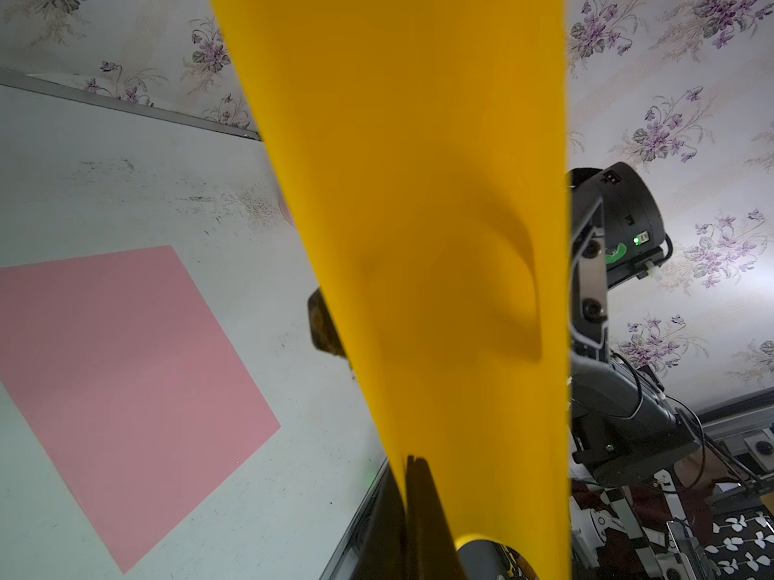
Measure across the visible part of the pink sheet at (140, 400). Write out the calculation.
Real size ≈ 29.7 cm
Opposite edges: (52, 261), (203, 499)
Size in the image = √((203 - 52)² + (499 - 261)²) = 282 px
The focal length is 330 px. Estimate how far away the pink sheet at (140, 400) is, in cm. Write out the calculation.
Distance = focal length × real size / size in the image = 330 × 29.7 / 282 = 34.8 cm
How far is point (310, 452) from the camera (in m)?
0.505
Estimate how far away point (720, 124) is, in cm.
57.4
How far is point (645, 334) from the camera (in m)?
0.678
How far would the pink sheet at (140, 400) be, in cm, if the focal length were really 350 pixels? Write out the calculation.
Distance = focal length × real size / size in the image = 350 × 29.7 / 282 = 36.9 cm
